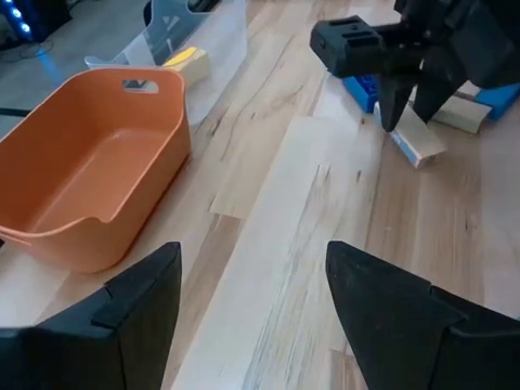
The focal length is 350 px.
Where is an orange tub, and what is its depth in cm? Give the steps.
Location: (62, 190)
Edges: (26, 118), (157, 201)
Size in pixels = √((157 − 26)² + (201 − 118)²) = 155 px
True size ≈ 15.4 cm
Distance = focal length × true size / size in pixels = 350 × 15.4 / 155 = 34.8 cm
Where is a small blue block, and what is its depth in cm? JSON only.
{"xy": [361, 85], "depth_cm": 37.0}
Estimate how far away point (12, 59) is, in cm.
284.9
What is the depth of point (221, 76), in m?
0.452
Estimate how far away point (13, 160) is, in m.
0.327
